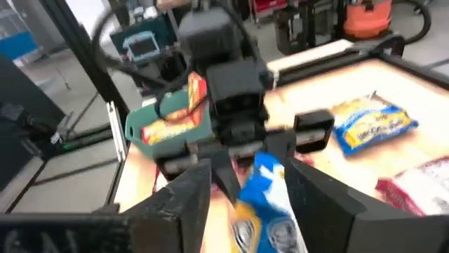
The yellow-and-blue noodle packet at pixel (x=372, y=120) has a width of thirteen centimetres.
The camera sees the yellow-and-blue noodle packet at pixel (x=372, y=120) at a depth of forty-one centimetres.
